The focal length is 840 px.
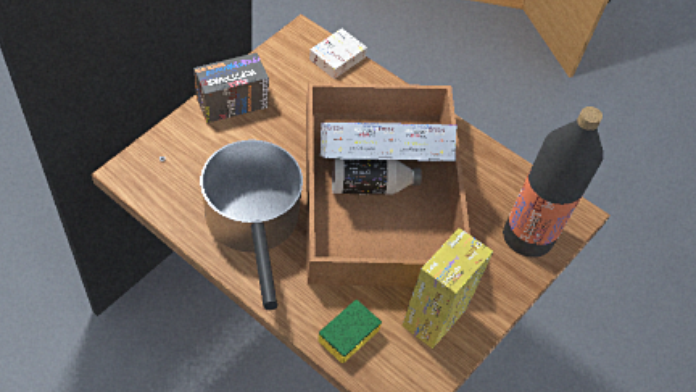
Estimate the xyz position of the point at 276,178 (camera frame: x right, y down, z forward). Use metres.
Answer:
(-0.129, -0.031, 1.496)

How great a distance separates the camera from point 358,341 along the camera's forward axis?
4.267ft

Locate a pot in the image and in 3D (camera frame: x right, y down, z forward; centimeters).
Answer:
(252, 196), at (-17.0, 0.0, 147.7)

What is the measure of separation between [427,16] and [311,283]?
5.548 feet

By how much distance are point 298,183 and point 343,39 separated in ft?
1.294

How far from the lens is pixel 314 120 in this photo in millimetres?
1594

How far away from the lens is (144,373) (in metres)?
2.036

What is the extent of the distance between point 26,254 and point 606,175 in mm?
1672

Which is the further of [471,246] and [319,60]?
[319,60]

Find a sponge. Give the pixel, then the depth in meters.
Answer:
(348, 331), 1.309 meters

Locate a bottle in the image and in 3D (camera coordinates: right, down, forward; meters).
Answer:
[372, 176], at (0.041, -0.032, 1.457)

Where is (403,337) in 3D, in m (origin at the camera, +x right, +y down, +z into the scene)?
(0.089, 0.228, 1.347)

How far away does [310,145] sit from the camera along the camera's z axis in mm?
1464

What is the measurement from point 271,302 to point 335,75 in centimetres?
59.0

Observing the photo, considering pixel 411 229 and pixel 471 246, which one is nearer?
pixel 471 246

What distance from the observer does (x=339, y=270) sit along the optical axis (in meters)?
1.352

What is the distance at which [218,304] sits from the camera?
2.173 meters

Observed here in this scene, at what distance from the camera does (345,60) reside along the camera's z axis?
165.5 centimetres

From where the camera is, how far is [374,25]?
111.55 inches
